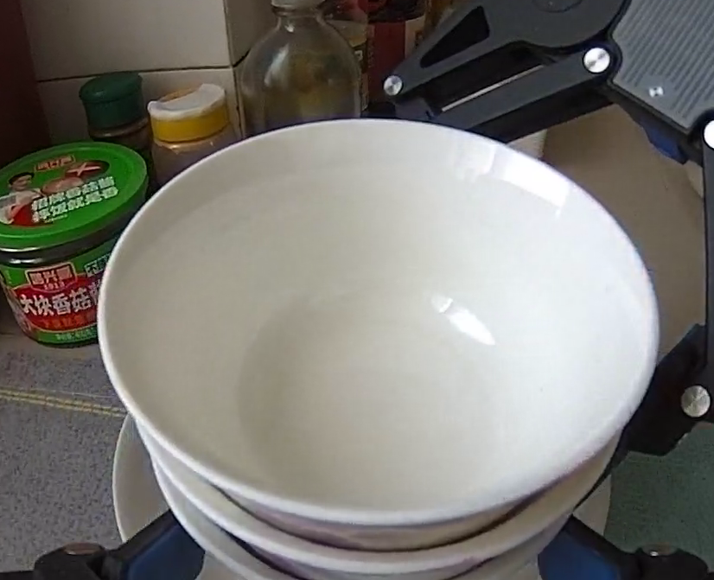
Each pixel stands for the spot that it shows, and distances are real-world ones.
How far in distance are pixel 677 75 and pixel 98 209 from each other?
0.881 ft

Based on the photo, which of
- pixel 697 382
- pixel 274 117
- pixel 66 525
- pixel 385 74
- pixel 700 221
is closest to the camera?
pixel 697 382

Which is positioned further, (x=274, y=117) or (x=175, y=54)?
(x=175, y=54)

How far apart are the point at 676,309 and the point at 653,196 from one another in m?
0.14

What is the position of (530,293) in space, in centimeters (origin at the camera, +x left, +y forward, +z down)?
(-4.2, 15.3, 0.0)

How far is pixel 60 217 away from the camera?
303 mm

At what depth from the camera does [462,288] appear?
16.4 centimetres

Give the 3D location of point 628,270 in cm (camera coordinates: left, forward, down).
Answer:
(-5.6, 12.6, -0.5)

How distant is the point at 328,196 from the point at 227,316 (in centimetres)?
3.9

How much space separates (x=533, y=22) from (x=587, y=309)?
8.3cm

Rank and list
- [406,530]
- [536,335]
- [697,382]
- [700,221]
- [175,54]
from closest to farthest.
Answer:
[406,530]
[697,382]
[536,335]
[175,54]
[700,221]

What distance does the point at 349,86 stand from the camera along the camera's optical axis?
35.2 cm

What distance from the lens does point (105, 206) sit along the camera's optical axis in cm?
31.2

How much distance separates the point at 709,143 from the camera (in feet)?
0.43

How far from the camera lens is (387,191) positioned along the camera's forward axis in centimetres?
16.2

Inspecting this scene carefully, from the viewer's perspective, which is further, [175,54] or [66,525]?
[175,54]

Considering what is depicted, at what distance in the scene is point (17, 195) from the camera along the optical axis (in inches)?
12.57

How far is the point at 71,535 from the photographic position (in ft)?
0.80

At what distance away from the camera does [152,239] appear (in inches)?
5.18

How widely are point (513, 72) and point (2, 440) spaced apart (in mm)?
283

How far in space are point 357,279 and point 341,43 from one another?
22.1 cm

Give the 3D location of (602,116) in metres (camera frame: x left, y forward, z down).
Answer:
(-0.235, 0.581, -0.173)
